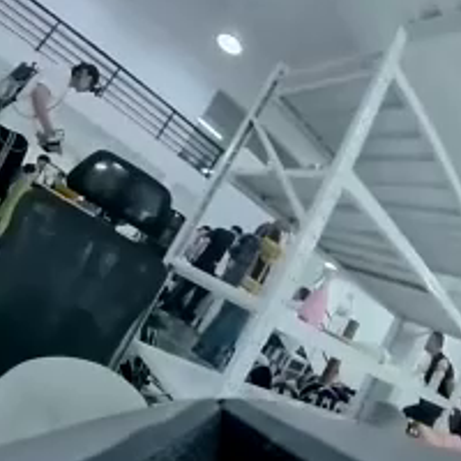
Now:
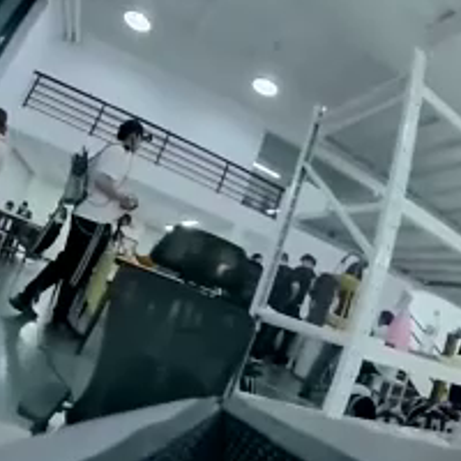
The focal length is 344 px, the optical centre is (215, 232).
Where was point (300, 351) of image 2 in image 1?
[207, 309]
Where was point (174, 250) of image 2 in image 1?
[96, 181]
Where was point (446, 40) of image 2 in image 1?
[423, 39]
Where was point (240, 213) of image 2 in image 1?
[175, 164]
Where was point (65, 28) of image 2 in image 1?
out of view
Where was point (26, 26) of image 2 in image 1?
out of view
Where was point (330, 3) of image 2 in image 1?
out of view
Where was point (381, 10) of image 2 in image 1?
out of view
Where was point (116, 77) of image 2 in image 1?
out of view
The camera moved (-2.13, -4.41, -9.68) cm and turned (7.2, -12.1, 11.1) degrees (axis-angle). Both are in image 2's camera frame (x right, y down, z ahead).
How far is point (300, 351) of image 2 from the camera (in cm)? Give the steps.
Match in image 1: (207, 309)
Lens distortion: too large to triangulate
Estimated depth ≈ 457.5 cm
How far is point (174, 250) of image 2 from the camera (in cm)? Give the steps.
Match in image 1: (96, 181)
Lens distortion: small
With the camera's turn undone = (96, 181) rotated by (-7.2, 12.1, -11.1) degrees = (170, 242)
Shift in y = 242 - 250 = -8 px, too small to triangulate
Estimated depth ≈ 118.3 cm
